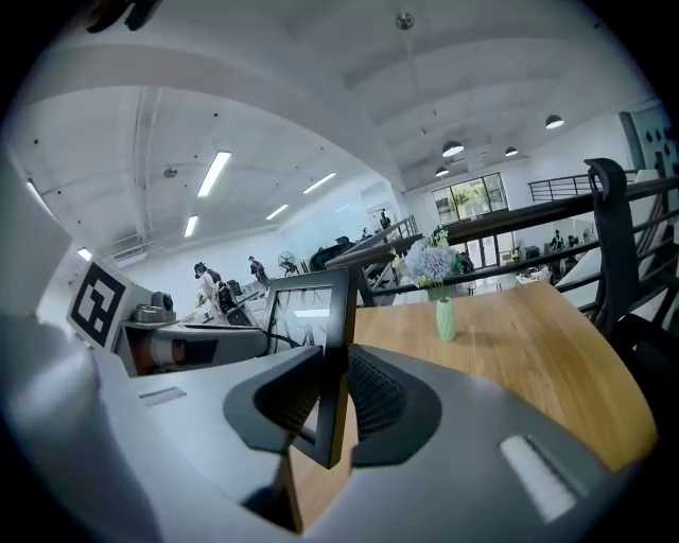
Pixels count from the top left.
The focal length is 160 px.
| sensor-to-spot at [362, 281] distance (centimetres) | 89 |
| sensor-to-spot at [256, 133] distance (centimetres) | 241 |
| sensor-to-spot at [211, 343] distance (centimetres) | 10 |
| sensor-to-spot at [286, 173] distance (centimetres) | 441 |
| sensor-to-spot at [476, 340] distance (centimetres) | 34 |
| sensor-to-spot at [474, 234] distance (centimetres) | 54 |
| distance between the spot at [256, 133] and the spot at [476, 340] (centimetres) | 408 |
